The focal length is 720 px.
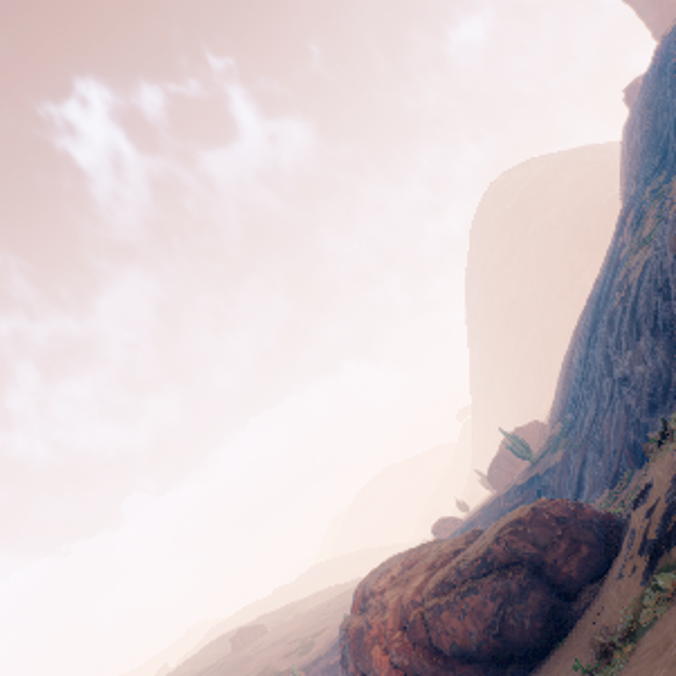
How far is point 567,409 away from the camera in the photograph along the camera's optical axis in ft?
202

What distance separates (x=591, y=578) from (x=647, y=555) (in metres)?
2.96

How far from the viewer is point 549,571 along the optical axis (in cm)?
2008

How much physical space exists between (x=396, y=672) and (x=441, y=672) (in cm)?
189

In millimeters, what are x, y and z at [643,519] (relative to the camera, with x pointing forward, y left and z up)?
(18231, -7650, -4551)

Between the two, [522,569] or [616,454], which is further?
[616,454]

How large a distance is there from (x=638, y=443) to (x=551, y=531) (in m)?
22.2

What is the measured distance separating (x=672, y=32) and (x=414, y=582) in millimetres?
59504

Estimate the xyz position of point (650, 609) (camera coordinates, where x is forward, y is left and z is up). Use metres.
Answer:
(15.47, -6.62, -5.76)

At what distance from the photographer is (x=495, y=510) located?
6325 cm

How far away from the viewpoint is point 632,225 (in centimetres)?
5768

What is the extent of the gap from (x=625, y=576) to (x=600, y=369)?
3458cm

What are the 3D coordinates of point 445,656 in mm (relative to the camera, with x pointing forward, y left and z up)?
(21142, -3133, -9264)

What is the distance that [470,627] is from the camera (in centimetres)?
2044

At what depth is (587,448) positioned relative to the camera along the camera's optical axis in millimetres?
49556

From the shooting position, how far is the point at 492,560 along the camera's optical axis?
20.8 meters

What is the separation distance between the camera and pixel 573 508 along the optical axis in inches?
844

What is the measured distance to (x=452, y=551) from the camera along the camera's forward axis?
23.4 meters

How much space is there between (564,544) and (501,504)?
4384 cm
